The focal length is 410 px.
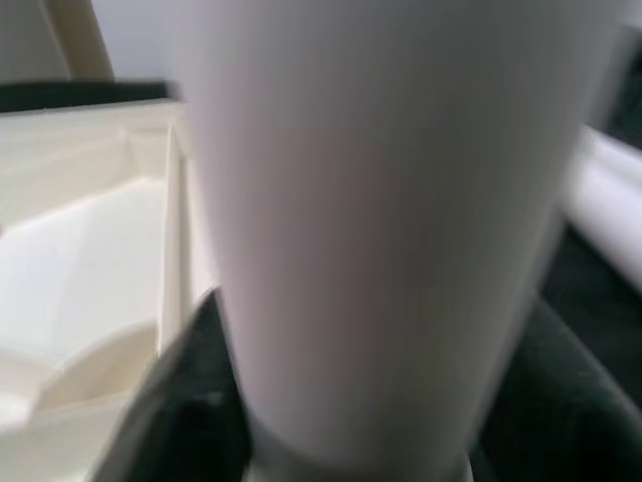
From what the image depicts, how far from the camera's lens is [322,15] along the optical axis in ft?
0.139

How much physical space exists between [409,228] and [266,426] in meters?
0.037

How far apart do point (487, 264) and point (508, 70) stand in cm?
2.5

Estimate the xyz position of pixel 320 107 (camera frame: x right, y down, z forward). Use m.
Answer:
(0.000, -0.015, 0.046)

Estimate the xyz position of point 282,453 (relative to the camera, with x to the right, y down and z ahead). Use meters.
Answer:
(-0.006, 0.033, 0.061)

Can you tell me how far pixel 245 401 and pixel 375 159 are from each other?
41mm

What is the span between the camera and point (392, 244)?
52 mm

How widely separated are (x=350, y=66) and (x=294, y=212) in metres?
0.019

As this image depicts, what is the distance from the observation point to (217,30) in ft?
0.156

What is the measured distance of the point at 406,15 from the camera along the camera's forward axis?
41 millimetres

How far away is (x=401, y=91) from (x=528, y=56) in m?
0.014

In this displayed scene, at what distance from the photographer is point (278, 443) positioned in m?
0.061

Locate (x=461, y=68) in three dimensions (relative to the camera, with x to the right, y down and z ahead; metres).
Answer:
(0.015, -0.018, 0.043)

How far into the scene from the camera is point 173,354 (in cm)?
6.1

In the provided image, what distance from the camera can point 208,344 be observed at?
62 mm

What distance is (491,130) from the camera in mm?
46

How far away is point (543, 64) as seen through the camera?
0.044m
